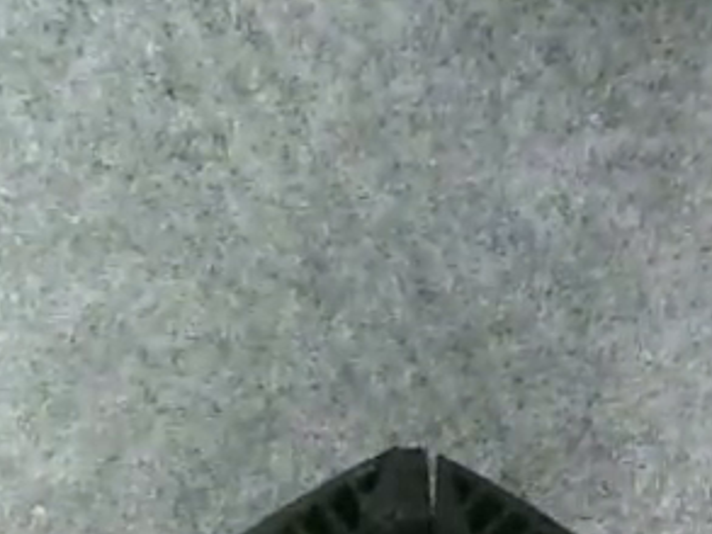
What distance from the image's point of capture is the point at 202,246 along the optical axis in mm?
224

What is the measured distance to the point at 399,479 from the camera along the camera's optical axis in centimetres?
13.0

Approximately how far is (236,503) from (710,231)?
11.2 cm

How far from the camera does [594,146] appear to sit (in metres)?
0.217

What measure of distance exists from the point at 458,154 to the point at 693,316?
0.193ft

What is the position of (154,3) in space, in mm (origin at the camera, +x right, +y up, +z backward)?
(-38, 51, -220)

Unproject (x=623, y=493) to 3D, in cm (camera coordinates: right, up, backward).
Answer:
(5.6, -4.8, -22.3)

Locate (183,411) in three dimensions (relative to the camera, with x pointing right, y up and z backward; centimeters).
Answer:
(-3.4, -2.9, -22.6)

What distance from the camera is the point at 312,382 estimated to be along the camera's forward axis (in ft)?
0.738

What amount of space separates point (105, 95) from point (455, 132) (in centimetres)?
6.8

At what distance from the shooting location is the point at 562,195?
21.8cm

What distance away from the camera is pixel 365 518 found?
4.78 inches

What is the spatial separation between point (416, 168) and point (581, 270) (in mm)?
39

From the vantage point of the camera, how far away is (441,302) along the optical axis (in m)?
0.222

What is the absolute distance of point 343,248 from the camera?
22.2 centimetres

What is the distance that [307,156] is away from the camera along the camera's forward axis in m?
0.221

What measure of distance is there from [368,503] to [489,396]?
4.03 inches

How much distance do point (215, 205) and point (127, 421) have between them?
0.047 meters
